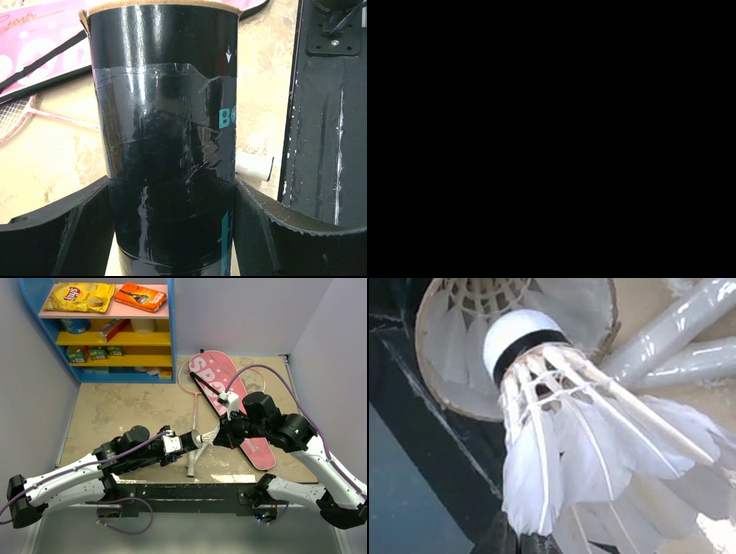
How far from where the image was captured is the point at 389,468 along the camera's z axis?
0.49m

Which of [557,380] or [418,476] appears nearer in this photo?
[557,380]

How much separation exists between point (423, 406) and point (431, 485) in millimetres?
68

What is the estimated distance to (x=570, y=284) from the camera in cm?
18.9

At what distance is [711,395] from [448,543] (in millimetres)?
246

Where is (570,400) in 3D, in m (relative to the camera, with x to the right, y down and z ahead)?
(0.004, -0.004, 0.141)

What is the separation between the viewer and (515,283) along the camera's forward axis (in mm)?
198

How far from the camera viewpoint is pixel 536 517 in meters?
0.12

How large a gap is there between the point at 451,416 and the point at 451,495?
0.220ft

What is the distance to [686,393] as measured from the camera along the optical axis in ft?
1.31

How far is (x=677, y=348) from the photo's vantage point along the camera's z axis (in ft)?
1.20

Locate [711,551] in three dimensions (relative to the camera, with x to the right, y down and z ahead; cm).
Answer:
(11.3, 9.7, 39.6)

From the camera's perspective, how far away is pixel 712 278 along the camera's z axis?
0.35 metres

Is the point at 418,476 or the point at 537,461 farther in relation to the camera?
the point at 418,476

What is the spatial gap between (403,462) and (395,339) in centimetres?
10.8

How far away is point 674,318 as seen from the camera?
1.183 feet

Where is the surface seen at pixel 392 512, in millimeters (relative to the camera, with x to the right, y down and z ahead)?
(-144, 87, 490)

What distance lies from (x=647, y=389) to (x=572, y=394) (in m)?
0.27

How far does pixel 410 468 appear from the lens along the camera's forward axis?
48.1 centimetres
